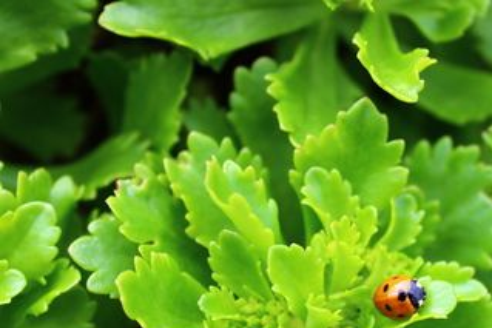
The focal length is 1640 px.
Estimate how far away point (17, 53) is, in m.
0.226
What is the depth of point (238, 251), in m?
0.214
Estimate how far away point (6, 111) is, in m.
0.255
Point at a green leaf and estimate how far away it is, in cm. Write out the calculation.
Location: (266, 137)
Endpoints: (244, 68), (296, 237)
Size in pixels = √((296 − 244)² + (237 − 68)²) = 177 px
Actual size ≈ 2.5 cm
Distance from the camera = focal length × actual size / size in pixels = 1640 × 2.5 / 177 = 23.2 cm
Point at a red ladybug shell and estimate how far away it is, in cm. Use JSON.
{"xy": [398, 297], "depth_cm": 20.9}
